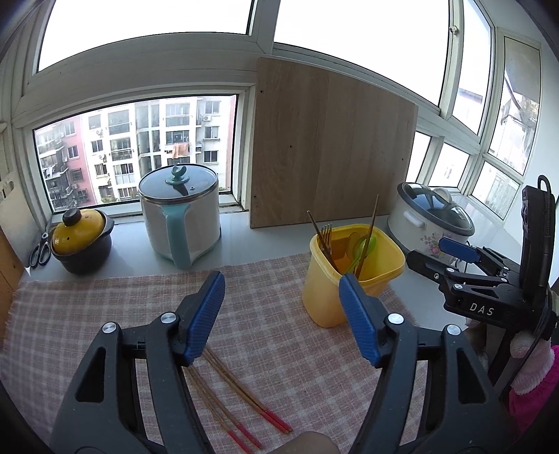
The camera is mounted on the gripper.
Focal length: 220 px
What depth would a depth sensor at the camera report for the spot at pixel (x=286, y=175)? Tell me briefly. Maybe 504 mm.
Is the spot at pixel (x=158, y=281) less than 700 mm out from the lens? Yes
How much is the distance from the spot at pixel (x=349, y=213) to the spot at pixel (x=221, y=265)? Tell me briefly. Roughly 409 mm.
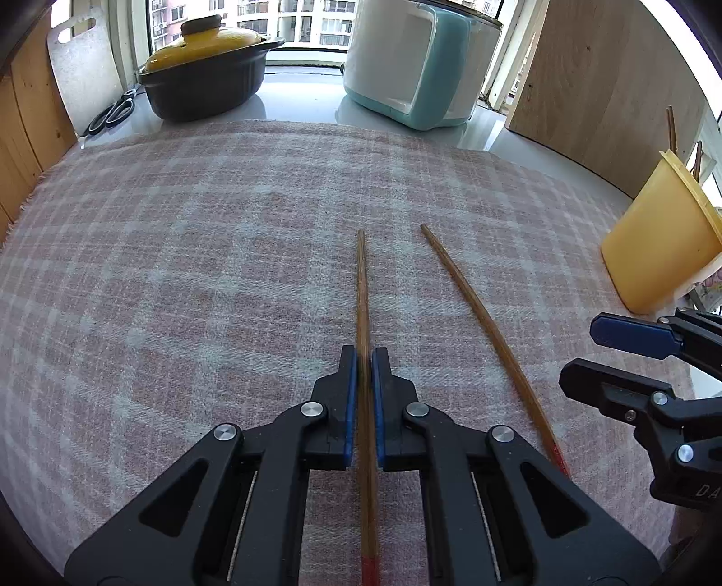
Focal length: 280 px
What depth would a depth sensor at the camera report for the plaid cloth seen at (x=181, y=271)? Tell me briefly. Maybe 135 mm.
Is the spot at pixel (x=385, y=321) less than 80 mm out from the lens? No
How much is the distance from the plaid cloth seen at (x=181, y=271) to the spot at pixel (x=201, y=220)? Tell me briefly. Roughly 39 mm.
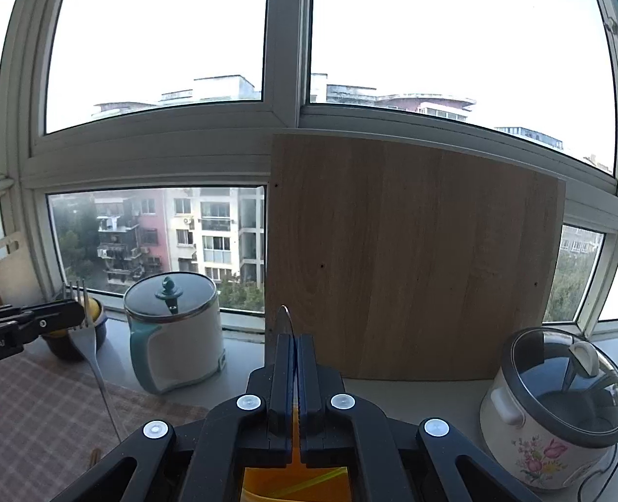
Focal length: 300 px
What depth would a depth sensor at the camera report for the metal spoon seen at (x=284, y=319)? Tell me briefly. Maybe 490 mm.
Is the spot at pixel (x=408, y=227) less than 300 mm out from the lens? No
How much is the distance from the spot at pixel (x=168, y=483) to the metal spoon seen at (x=284, y=319)? Tell me briefly. Roughly 442 mm.
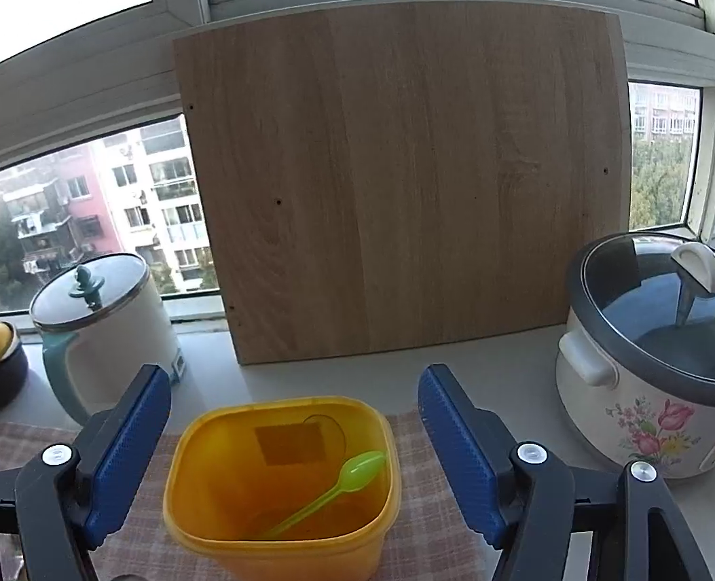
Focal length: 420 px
What depth would a depth sensor at the camera report for the leaning wooden board seen at (x=405, y=175)? Tell me briefly. Maybe 440 mm.
Is the kettle seen at (x=106, y=331) less than 290 mm out from the lens? No
How much is the distance from the leaning wooden board seen at (x=405, y=175) to the kettle seen at (x=106, y=331)? Tell me briefly. Roughly 369 mm.
